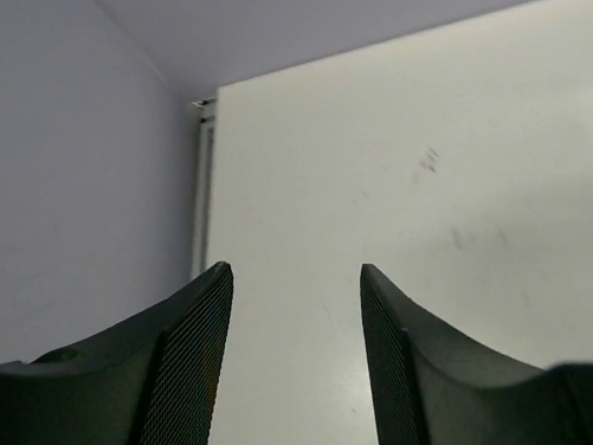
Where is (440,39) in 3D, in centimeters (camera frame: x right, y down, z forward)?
(16.3, -20.6, 51.1)

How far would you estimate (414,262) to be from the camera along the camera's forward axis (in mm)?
424

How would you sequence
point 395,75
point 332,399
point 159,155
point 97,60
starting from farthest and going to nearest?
1. point 159,155
2. point 395,75
3. point 97,60
4. point 332,399

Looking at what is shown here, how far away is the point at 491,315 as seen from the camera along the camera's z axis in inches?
15.08

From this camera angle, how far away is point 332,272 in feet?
1.473

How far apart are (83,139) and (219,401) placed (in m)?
0.279

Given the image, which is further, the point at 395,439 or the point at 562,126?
the point at 562,126

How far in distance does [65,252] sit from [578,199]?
445mm

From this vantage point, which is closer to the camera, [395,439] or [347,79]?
[395,439]

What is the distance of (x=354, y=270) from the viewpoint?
442 millimetres

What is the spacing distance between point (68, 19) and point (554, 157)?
0.480 meters

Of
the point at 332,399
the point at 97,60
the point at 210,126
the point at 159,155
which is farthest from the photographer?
the point at 210,126

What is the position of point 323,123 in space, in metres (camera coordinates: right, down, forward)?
(0.031, -0.112, 0.523)

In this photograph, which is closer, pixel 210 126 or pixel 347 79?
pixel 347 79

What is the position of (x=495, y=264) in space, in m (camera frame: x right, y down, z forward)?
(0.174, 0.037, 0.397)

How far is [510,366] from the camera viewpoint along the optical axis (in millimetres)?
71

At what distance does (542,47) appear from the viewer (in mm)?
463

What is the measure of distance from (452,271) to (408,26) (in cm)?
29.1

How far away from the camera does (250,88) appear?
585 millimetres

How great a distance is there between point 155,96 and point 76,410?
0.561m

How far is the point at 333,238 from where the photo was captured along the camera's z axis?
46.3 centimetres

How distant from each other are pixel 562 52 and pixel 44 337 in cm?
54.1

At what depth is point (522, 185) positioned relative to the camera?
41.6 cm
